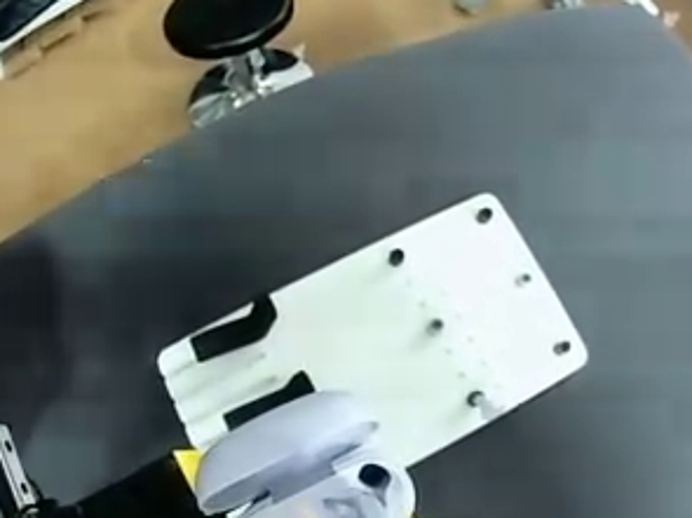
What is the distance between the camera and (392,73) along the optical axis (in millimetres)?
455

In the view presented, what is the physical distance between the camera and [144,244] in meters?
0.403

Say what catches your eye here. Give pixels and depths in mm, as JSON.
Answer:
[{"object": "case", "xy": [277, 448], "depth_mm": 108}, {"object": "small pale earbud", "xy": [362, 498], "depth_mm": 101}]

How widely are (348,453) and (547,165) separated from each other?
1.252 feet

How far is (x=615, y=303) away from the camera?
369 mm

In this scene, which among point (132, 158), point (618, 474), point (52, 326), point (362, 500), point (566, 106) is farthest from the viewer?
point (132, 158)

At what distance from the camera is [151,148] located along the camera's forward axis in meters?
1.363

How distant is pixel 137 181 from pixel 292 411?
1.244 feet

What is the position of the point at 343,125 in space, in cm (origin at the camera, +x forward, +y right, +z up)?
(43.5, -0.3, 12.0)

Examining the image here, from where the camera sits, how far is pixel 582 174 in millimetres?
412

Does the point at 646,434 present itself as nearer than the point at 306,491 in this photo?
No

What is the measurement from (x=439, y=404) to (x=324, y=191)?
0.195 metres

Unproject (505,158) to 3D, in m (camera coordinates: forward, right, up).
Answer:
(0.418, 0.138, 0.093)

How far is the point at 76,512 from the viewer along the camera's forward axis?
0.118 metres

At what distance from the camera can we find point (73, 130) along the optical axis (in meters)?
1.412

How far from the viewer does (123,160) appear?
53.34 inches

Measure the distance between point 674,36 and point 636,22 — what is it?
57 mm

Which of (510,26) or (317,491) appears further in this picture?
(510,26)
